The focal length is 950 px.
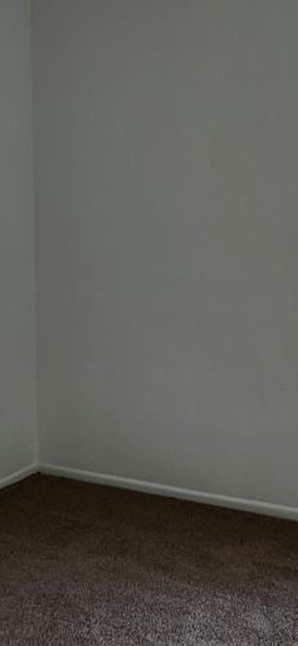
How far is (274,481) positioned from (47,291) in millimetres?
1254

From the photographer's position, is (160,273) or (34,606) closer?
(34,606)

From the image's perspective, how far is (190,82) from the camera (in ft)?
12.0

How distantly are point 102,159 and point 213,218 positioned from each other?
1.87ft

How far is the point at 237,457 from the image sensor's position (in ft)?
12.5

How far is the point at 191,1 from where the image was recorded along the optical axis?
359 cm

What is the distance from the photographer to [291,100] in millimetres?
3451

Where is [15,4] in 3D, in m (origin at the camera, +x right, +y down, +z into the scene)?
(-0.57, -1.34, 3.90)

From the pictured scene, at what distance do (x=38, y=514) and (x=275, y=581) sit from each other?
1046 mm

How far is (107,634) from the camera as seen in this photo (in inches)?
116

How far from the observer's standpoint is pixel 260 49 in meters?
3.47

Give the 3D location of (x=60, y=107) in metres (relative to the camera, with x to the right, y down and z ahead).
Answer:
(-0.38, -0.92, 3.99)

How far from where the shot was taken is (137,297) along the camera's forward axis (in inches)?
155

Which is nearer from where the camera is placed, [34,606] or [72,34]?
[34,606]

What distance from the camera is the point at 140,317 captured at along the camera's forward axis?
394 centimetres

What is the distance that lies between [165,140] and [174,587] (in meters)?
1.65

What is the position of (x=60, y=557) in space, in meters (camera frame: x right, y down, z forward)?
(-0.30, 0.79, 3.47)

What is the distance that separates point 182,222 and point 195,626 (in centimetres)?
151

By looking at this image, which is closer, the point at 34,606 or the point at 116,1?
the point at 34,606

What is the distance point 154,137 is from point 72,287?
2.47 feet

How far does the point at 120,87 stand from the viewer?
382 centimetres
